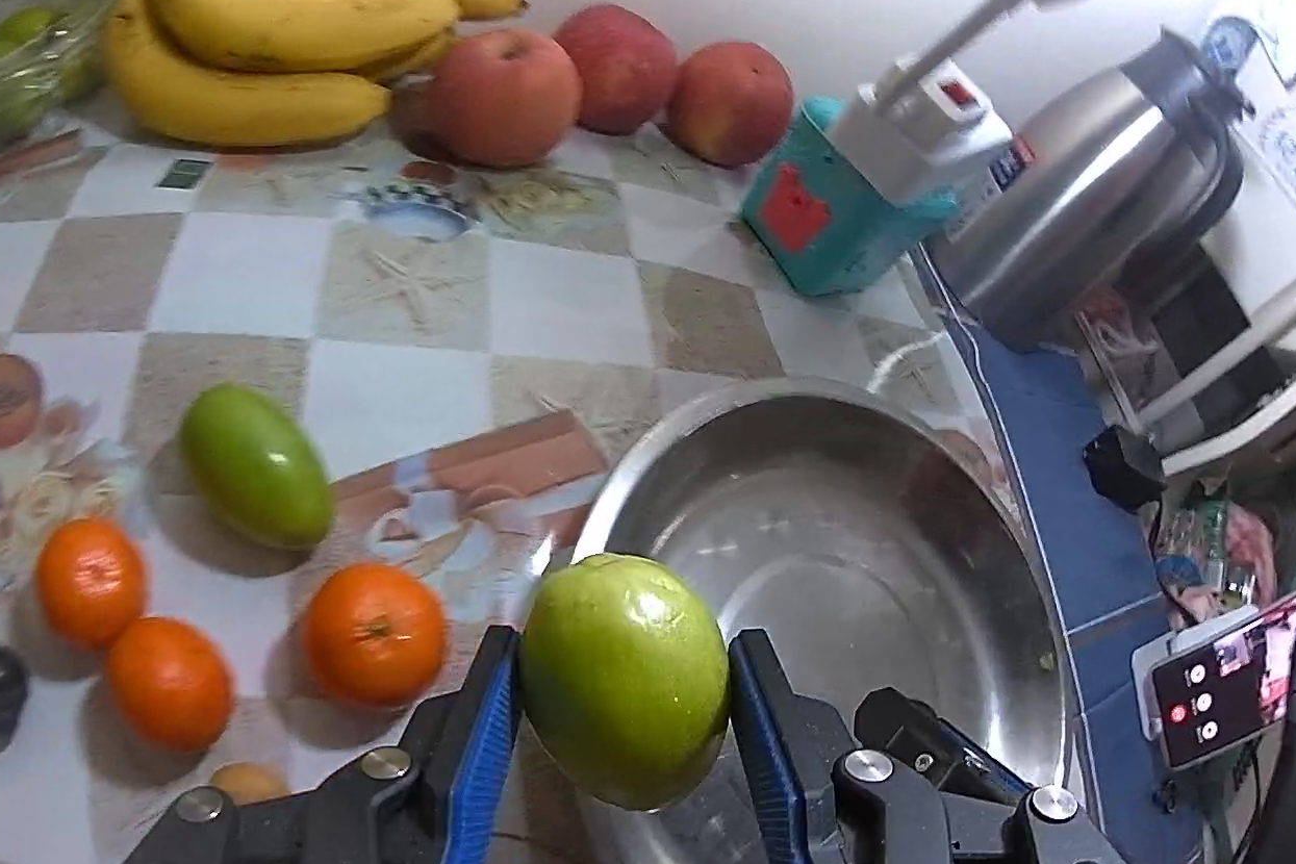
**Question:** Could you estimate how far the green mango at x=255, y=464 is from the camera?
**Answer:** 152 millimeters

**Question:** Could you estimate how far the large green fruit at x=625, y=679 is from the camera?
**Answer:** 99 millimeters

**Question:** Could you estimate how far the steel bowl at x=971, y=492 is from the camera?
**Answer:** 255 millimeters

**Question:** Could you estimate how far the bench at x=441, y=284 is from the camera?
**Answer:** 234 millimeters

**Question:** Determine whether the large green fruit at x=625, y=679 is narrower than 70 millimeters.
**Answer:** Yes

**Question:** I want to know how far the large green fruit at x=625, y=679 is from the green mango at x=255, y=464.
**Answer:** 117 millimeters

